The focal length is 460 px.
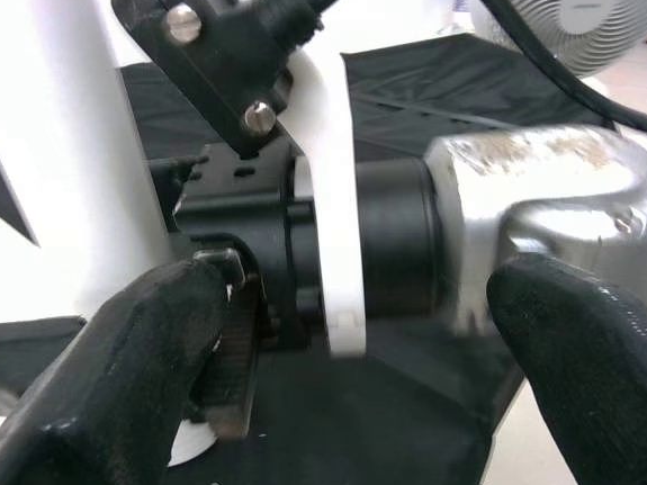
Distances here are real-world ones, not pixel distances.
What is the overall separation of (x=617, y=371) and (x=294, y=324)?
6.9cm

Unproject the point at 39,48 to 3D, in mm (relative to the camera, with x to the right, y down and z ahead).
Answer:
(-58, -40, 93)

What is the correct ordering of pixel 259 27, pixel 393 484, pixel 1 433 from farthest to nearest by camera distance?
1. pixel 393 484
2. pixel 259 27
3. pixel 1 433

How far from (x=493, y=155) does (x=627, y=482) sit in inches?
2.76

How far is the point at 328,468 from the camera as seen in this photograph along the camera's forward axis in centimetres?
18.9

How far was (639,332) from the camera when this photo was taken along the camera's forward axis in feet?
0.207

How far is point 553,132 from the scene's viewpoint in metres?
0.114

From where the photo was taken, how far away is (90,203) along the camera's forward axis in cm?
10.9

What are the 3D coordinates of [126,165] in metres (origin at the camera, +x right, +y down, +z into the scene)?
(-0.049, -0.019, 0.114)

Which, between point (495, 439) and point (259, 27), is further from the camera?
point (495, 439)

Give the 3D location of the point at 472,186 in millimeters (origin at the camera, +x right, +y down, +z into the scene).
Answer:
(33, -13, 104)

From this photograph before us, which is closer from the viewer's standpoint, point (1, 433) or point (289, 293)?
point (1, 433)

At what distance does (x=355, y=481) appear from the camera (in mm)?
185

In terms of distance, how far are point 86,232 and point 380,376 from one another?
0.524 ft

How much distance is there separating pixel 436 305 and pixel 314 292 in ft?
0.106

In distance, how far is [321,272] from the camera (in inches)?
4.26

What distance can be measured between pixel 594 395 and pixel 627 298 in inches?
0.61

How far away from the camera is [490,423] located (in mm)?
207

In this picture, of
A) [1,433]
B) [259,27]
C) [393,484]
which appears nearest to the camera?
[1,433]

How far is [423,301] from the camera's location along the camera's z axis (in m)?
0.117

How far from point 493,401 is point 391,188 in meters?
0.149

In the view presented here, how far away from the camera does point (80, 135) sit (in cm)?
10.3
